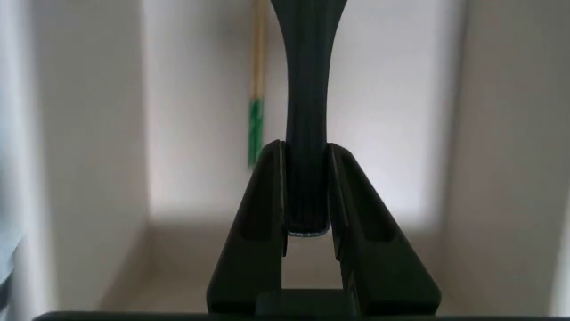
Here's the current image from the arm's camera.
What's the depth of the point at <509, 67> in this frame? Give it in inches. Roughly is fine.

9 inches

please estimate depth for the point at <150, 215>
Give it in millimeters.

322 millimeters

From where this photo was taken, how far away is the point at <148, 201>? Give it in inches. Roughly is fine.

13 inches

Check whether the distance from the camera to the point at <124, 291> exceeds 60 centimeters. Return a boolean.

false

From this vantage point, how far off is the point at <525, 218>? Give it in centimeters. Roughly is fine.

20 centimeters

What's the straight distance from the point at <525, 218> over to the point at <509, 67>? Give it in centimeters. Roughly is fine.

12 centimeters

